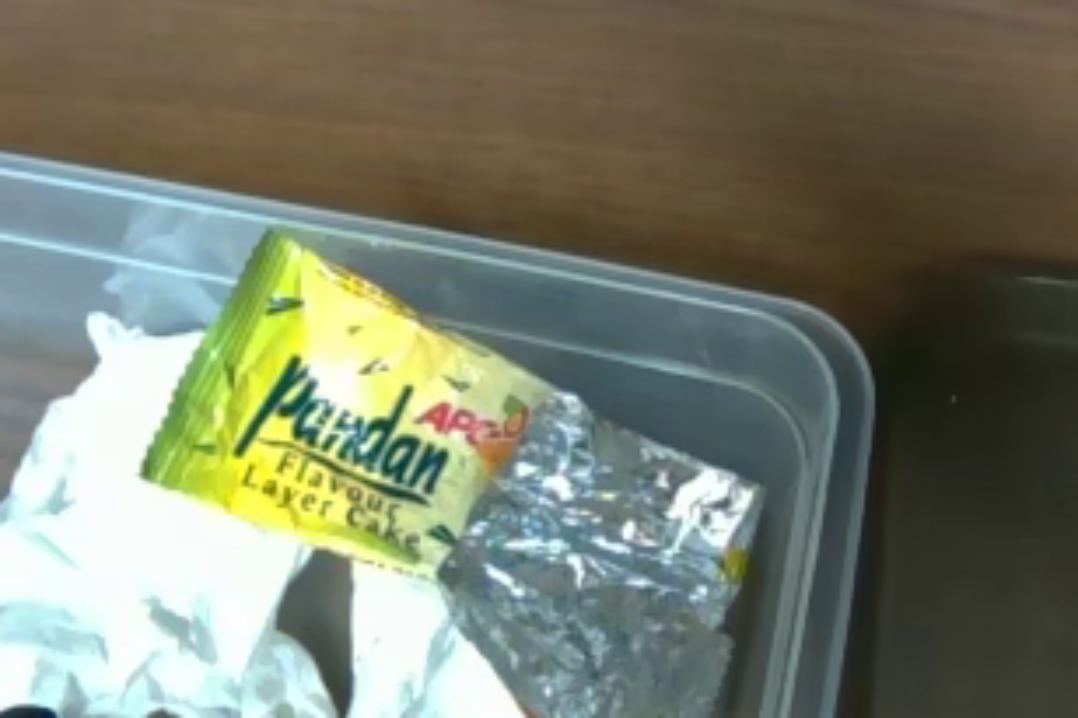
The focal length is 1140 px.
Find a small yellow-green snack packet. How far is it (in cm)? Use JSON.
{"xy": [341, 429], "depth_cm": 24.1}
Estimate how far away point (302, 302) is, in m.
0.237
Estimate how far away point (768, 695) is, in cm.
22.3
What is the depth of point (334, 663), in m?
0.293
